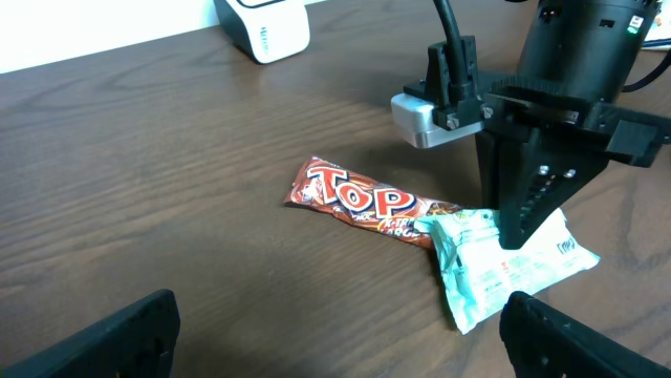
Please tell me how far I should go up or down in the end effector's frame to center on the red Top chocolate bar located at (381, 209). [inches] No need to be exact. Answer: Down 2 in.
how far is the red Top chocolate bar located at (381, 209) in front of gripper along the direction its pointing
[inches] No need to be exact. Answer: 6 in.
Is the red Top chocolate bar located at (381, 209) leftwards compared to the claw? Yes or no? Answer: No.
